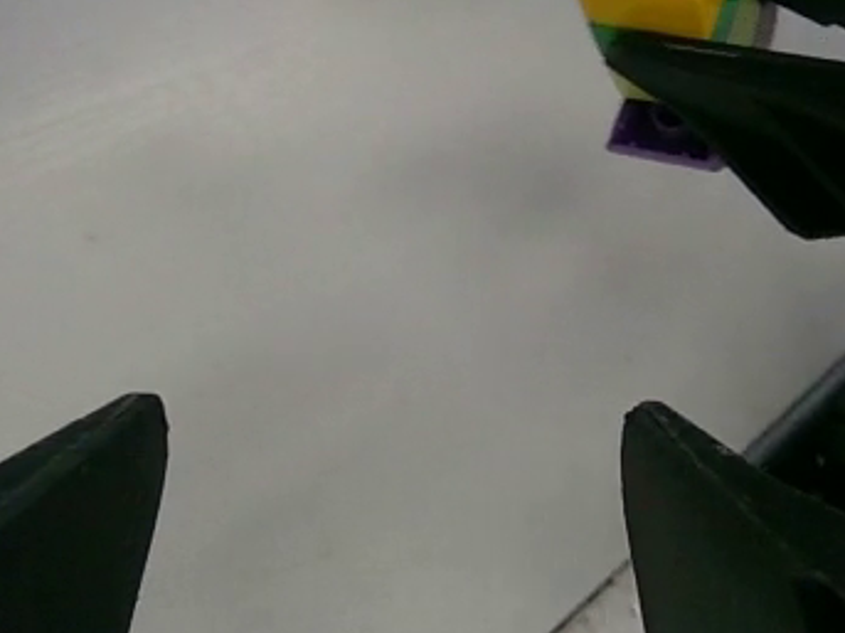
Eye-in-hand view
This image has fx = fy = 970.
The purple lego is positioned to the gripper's right.
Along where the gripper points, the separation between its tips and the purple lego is 13.3 centimeters.
